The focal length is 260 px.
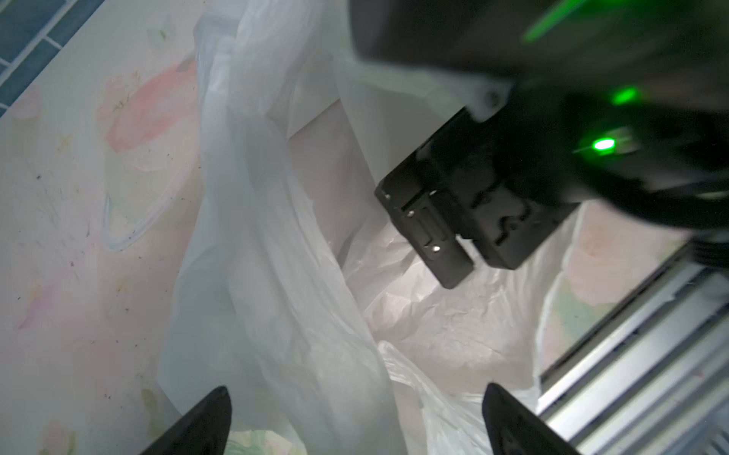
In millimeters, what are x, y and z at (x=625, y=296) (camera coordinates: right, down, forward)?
(247, 43, 233)

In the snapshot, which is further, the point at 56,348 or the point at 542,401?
the point at 56,348

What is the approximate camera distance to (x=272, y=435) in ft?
0.891

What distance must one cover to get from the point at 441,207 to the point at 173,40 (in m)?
0.426

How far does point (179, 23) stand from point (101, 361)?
1.361 ft

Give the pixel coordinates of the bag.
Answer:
(276, 236)

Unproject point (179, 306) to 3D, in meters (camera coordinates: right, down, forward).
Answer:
(-0.201, 0.065, 0.290)

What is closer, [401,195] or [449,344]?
[401,195]

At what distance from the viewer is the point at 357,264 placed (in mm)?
258

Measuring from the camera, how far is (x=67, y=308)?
0.326m

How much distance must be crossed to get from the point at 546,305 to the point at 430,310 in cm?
10.7

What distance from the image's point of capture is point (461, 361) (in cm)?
24.2

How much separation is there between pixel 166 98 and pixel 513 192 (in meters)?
0.413

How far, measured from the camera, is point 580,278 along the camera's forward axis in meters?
0.239

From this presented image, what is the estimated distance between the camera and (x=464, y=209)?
4.13 inches

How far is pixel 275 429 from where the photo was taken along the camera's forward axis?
26.6cm

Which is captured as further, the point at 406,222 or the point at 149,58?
the point at 149,58

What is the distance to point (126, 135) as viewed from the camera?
334mm
